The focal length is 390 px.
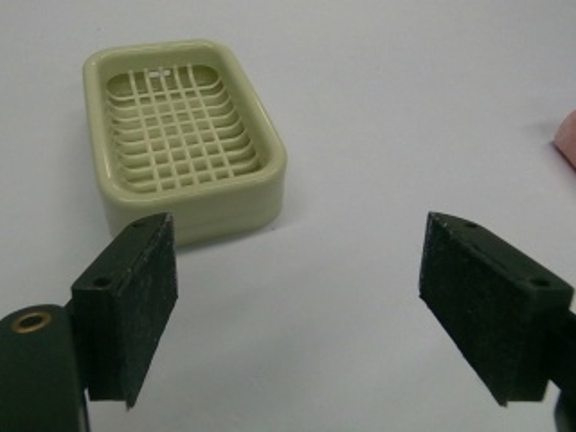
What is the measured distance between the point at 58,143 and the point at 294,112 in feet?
0.460

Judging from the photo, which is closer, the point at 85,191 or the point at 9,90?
the point at 85,191

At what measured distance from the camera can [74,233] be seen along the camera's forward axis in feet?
0.563

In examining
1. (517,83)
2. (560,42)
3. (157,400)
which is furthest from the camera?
(560,42)

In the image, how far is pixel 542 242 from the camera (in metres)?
0.210

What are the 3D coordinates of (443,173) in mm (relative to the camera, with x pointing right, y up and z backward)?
(89, 24, -232)

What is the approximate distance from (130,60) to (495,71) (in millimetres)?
270

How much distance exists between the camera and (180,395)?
0.138m

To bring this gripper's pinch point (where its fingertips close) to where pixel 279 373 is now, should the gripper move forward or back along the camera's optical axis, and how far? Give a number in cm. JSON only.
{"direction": "forward", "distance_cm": 3.5}

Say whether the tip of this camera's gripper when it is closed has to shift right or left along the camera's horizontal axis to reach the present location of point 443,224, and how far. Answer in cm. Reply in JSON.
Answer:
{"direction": "right", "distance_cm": 3.5}

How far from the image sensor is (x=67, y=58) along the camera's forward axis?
25.3cm

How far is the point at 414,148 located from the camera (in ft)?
0.795

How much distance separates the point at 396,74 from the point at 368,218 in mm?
143

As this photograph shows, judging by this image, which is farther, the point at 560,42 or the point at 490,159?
the point at 560,42

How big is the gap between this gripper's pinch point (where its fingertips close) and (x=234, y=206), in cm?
6.3

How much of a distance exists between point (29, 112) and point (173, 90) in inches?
3.40

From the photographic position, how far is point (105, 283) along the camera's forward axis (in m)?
0.067

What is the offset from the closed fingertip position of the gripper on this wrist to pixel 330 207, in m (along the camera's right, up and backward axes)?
(0.020, 0.011, -0.091)

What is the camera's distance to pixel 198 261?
17.3cm

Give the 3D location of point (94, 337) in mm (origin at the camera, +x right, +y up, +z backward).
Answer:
(-34, -21, -65)

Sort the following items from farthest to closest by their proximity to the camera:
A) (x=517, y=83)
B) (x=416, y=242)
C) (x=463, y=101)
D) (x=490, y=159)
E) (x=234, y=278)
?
(x=517, y=83), (x=463, y=101), (x=490, y=159), (x=416, y=242), (x=234, y=278)

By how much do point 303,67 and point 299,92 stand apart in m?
0.031

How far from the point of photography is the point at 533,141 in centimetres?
26.3

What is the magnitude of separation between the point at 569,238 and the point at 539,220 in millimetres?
16

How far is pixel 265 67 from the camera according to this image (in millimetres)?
277

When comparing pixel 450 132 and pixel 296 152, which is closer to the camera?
pixel 296 152

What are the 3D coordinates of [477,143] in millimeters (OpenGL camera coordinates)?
(118, 46, -254)
